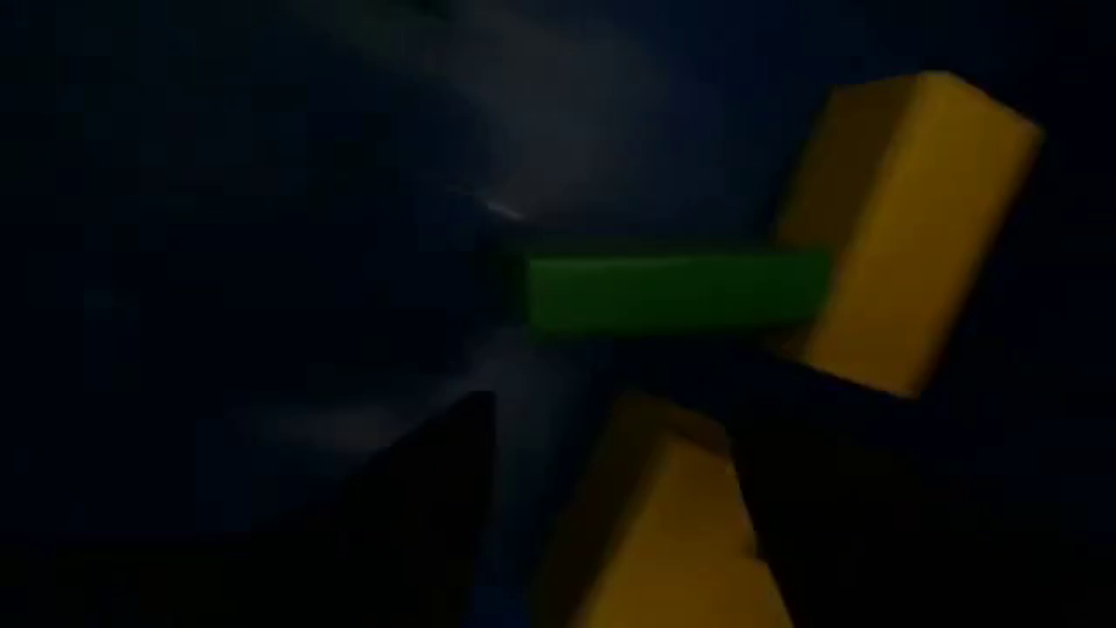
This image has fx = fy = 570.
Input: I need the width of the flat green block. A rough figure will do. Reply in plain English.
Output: About 13 mm.
